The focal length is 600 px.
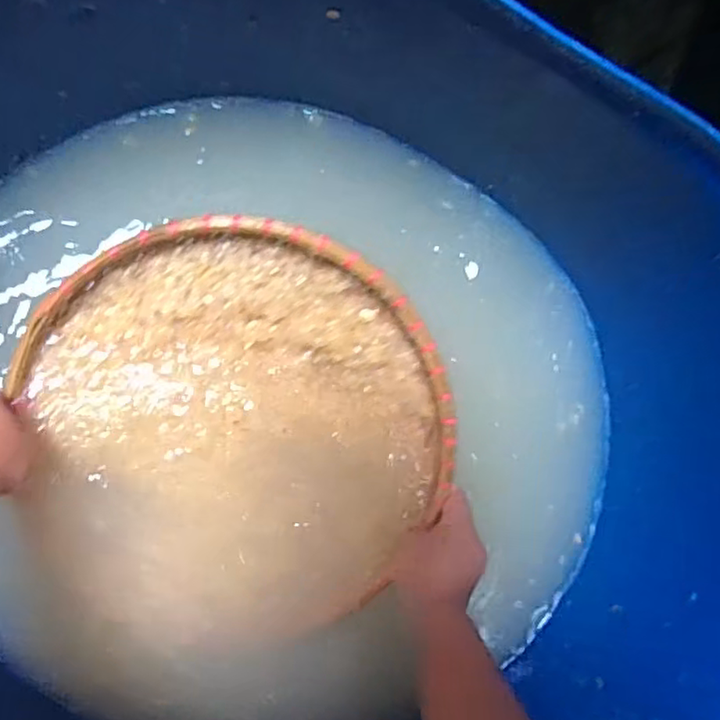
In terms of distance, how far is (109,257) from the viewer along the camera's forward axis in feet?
1.41

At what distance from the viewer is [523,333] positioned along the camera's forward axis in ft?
1.79

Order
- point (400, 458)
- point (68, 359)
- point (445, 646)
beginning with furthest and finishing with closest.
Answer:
1. point (400, 458)
2. point (68, 359)
3. point (445, 646)

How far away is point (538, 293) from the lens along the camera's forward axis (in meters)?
0.54

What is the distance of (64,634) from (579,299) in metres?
0.51

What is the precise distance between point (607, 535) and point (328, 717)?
0.938 feet

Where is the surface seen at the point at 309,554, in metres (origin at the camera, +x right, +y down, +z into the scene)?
(-0.044, 0.167, 0.497)

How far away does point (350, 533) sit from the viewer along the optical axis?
0.51 m

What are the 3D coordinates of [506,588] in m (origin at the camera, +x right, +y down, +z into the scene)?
(0.132, 0.211, 0.557)

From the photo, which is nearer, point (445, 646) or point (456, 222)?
point (445, 646)

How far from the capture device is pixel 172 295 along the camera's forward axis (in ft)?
1.51

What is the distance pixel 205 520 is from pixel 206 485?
0.099 ft

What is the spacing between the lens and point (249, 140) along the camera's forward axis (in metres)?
0.52

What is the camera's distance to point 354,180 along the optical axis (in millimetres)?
538

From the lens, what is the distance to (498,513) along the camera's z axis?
0.56 metres

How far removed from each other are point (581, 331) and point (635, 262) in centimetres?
8.0

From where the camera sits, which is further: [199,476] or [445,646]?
[199,476]

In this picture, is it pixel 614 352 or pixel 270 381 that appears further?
pixel 614 352

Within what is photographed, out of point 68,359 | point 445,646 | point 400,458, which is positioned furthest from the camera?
point 400,458

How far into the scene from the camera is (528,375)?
547 millimetres

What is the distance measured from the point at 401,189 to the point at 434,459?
0.23 meters

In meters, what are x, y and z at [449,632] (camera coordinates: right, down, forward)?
(0.060, 0.186, 0.403)

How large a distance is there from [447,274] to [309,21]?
0.22 metres
